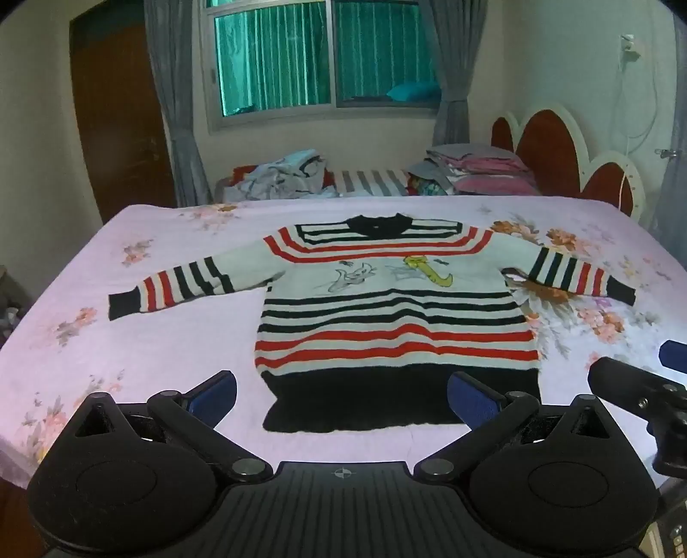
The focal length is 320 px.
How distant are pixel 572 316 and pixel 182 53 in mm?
2369

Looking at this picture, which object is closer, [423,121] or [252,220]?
[252,220]

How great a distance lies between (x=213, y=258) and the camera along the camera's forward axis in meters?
0.65

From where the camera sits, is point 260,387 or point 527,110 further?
point 527,110

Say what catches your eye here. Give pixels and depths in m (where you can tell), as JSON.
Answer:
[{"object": "small striped sweater", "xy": [395, 313], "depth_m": 0.483}, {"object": "pink floral bedsheet", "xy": [128, 343], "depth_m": 0.455}, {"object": "curtained window", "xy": [317, 56]}, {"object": "wooden door", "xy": [115, 120], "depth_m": 1.651}]

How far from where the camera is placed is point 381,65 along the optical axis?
1.77 m

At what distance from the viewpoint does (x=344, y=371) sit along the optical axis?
0.41 meters

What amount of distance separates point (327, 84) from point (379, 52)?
0.44 metres

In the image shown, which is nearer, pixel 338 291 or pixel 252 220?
pixel 338 291

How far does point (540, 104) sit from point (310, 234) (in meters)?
1.59

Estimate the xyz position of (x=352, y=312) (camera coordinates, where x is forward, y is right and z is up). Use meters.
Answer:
(0.495, 0.012, -0.023)

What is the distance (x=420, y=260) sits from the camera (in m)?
0.61

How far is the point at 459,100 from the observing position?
70.06 inches

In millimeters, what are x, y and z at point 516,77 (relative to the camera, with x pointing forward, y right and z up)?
(1537, 1150, 1478)

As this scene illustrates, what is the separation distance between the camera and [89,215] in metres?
2.03

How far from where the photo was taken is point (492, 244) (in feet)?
2.16

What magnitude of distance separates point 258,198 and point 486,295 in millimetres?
1313

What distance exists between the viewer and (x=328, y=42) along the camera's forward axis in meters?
1.64
